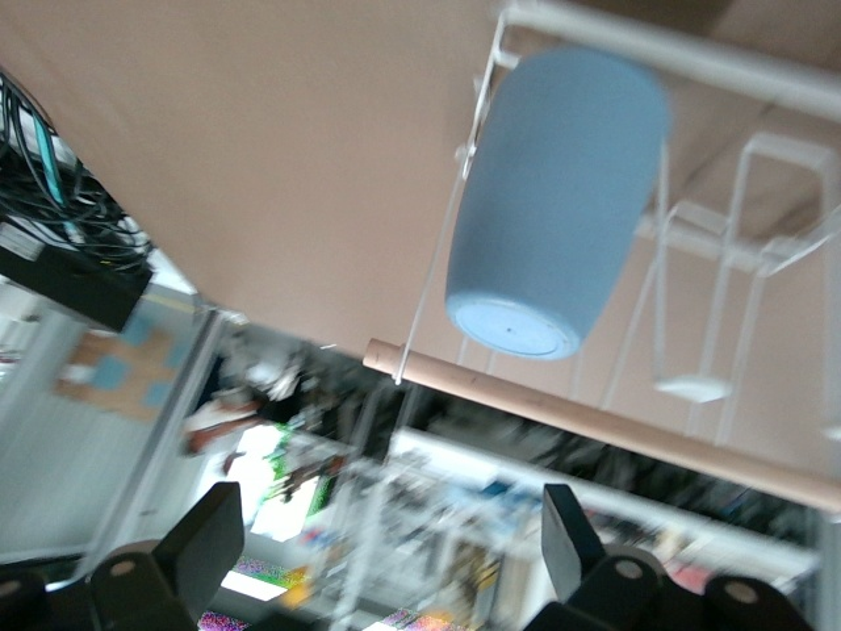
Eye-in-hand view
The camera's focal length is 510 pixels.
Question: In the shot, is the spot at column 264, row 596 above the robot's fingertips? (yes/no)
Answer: No.

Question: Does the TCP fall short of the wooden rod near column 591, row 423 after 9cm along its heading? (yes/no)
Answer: No

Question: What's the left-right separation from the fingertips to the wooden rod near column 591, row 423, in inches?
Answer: Roughly 3.4in right.

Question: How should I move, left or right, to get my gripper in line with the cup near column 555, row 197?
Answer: I'm going with right.

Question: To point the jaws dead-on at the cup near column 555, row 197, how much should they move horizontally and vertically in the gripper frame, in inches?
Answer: Move 2.1in right and 4.0in up.

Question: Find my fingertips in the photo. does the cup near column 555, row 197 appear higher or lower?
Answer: The cup near column 555, row 197 is higher in the photo.

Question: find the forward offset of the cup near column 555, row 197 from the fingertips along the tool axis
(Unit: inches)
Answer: The cup near column 555, row 197: 0.7in.

